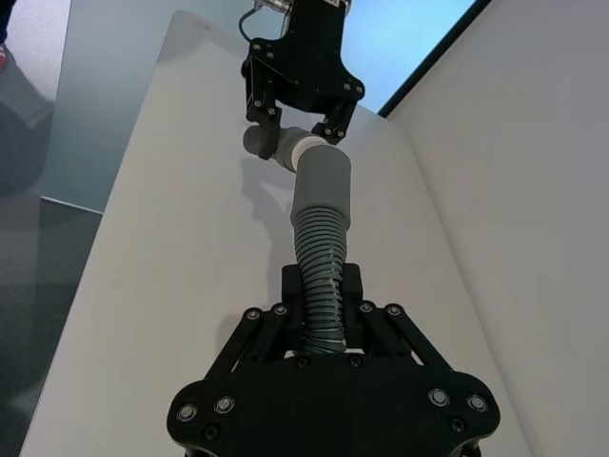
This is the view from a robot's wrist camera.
In terms of depth, which comes first from the camera: point 577,242 or the socket seen at 323,181?
socket seen at 323,181
Tell me: point 543,367 or point 413,343, which is nearer the camera?
point 413,343
Check if point 114,96 is closer to camera than point 265,283. (yes/no)
No.
Can you tell how far point 212,211 is from the camera (inches)?
15.0
I'd like to know the distance between the socket seen at 323,181 and point 265,283. [inches]
7.5
Report the point-to-point distance between point 577,242 and point 114,96. [inches]
37.6
Distance of point 113,193 from camera < 29 in? (yes/no)
Yes.
